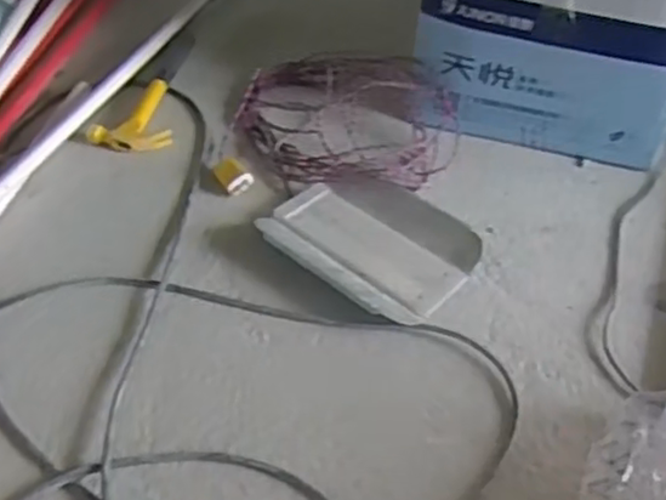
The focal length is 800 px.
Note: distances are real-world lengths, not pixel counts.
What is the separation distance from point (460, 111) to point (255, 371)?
0.500 metres

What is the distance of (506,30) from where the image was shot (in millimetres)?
1037

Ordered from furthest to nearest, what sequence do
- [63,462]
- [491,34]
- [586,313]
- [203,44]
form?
[203,44] > [491,34] > [586,313] > [63,462]

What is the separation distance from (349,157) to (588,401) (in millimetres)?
433

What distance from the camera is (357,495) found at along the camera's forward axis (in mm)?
726

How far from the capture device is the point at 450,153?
1092 millimetres

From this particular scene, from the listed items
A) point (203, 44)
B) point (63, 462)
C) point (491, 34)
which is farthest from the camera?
point (203, 44)

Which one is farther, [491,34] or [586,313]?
[491,34]

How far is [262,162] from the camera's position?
3.493 ft

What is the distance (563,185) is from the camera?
3.631 ft

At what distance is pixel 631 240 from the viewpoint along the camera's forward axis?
3.323 ft

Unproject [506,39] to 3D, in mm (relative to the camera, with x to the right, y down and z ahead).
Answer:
(230, -279, 1046)

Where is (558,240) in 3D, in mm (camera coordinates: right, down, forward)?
(290, -12, 1009)

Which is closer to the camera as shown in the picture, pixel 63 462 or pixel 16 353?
pixel 63 462

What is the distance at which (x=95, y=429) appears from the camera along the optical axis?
0.756 meters

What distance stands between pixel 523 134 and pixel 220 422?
0.611 meters

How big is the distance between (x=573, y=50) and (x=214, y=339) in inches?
23.64

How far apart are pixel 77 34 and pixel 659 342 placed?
96.4 cm

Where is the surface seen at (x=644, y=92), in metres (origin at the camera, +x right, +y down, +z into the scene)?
(0.419, -0.212, 1.052)

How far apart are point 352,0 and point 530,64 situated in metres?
0.541

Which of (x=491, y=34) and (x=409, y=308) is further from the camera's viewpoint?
(x=491, y=34)

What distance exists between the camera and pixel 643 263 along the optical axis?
0.978 metres

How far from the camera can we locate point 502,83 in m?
1.085
